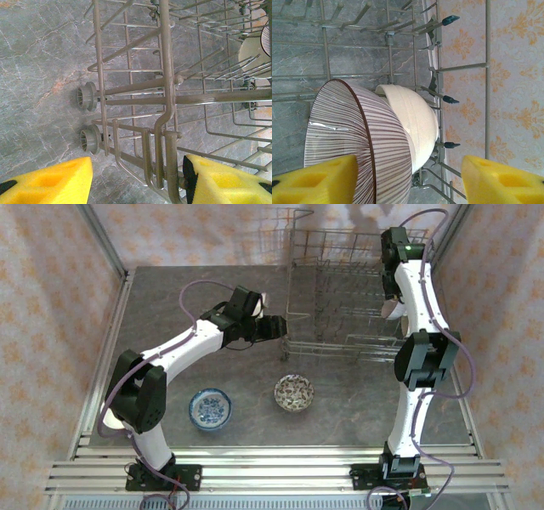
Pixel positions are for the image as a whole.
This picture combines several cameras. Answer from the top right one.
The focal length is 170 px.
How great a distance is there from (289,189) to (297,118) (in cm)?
20.7

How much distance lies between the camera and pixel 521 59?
250 mm

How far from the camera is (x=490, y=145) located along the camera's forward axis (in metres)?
0.327

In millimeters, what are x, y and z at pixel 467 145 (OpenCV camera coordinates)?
(133, 104, 380)

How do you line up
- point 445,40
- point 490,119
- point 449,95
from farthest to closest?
1. point 449,95
2. point 445,40
3. point 490,119

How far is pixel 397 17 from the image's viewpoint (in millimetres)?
298

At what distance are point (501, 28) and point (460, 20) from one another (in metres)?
0.092

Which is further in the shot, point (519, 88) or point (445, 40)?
point (445, 40)

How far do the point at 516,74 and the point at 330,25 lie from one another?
11.67 inches

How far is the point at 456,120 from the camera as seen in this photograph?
0.395 meters

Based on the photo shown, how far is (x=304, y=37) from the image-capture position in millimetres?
230

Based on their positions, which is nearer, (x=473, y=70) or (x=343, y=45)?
(x=343, y=45)

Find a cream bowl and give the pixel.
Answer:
[412,119]

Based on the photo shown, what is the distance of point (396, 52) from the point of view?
0.990 feet

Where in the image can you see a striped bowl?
(344,123)

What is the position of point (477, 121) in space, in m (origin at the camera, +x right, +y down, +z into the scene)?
(0.141, 0.044, 0.344)

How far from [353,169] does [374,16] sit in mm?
262

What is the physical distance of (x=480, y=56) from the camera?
30.9 cm

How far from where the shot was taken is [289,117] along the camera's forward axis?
22.6 cm
